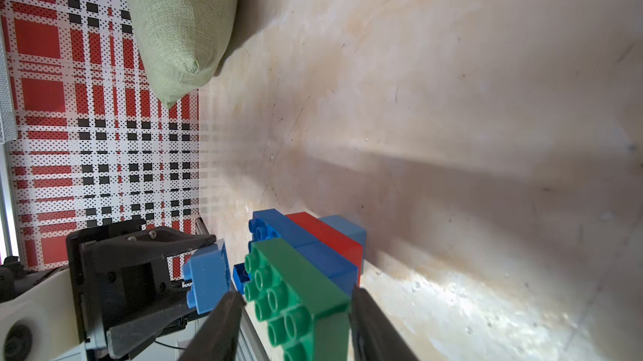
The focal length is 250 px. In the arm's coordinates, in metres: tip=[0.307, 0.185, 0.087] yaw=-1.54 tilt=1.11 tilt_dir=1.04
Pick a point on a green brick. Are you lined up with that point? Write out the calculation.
Green brick: at (303, 303)
Spot straight below the gripper: (293, 310)
Gap right in the picture ≈ 0.008 m
Gap up in the picture ≈ 0.006 m
Picture right, in the arm's axes = (cos(yaw), sin(yaw)) = (cos(-1.54), sin(-1.54)) = (0.031, -1.000)
Picture up, in the arm's axes = (-sin(yaw), cos(yaw)) = (1.000, 0.031)
Move = gap right * picture right + gap up * picture up = 0.008 * (0.031, -1.000) + 0.006 * (1.000, 0.031) = (0.006, -0.008) m
New position = tip + move = (0.307, 0.185) + (0.006, -0.008) = (0.313, 0.177) m
Length of the move = sqrt(0.006^2 + (-0.008)^2) = 0.010 m
Lined up (within 0.02 m)? 0.010 < 0.02, so yes
